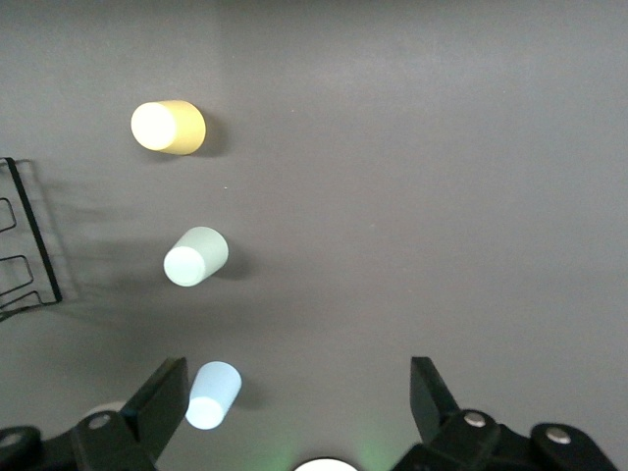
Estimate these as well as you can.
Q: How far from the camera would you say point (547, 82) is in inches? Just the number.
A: 20.5
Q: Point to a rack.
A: (38, 236)
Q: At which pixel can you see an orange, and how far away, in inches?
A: not in this picture
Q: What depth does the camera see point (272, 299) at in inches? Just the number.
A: 23.9
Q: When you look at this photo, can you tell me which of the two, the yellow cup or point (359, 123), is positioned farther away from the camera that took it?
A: point (359, 123)
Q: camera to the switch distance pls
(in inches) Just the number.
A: switch not found
